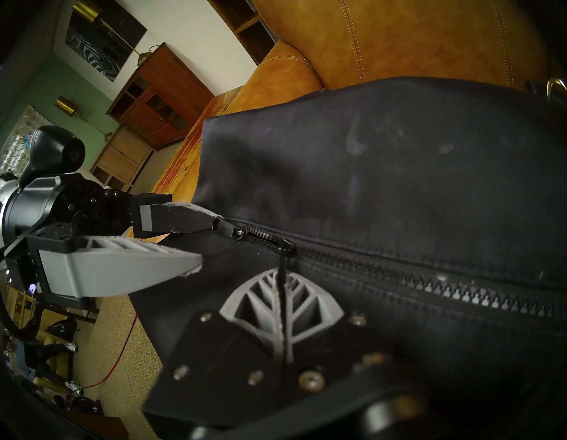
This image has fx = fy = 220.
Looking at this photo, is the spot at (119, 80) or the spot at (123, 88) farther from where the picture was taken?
spot at (119, 80)
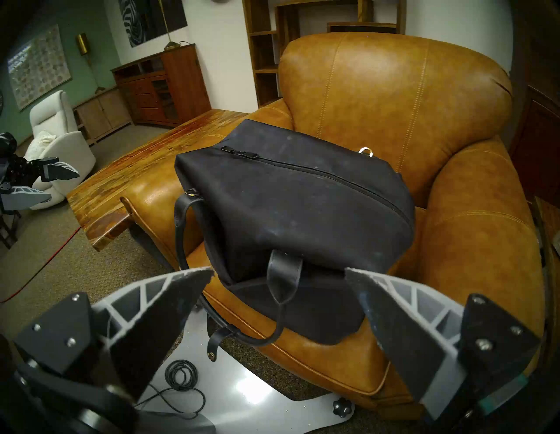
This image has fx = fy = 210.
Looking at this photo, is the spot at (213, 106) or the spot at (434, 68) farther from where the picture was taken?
spot at (213, 106)
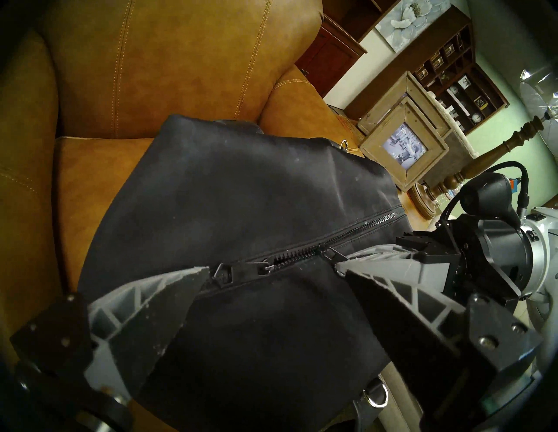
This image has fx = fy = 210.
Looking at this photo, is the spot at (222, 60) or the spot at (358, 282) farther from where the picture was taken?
spot at (222, 60)
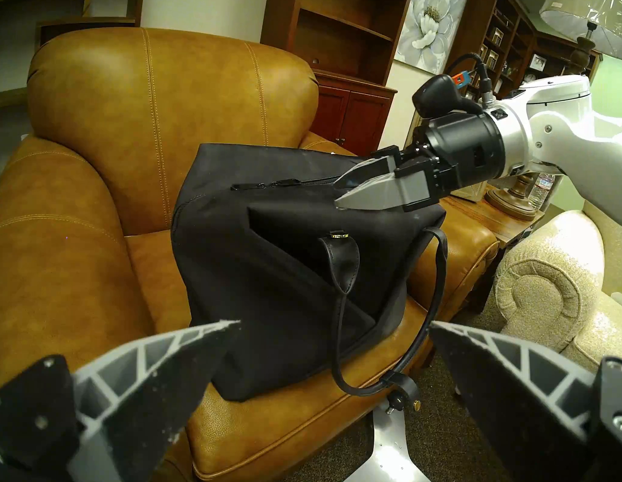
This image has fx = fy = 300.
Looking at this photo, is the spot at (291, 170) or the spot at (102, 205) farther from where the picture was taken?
spot at (102, 205)
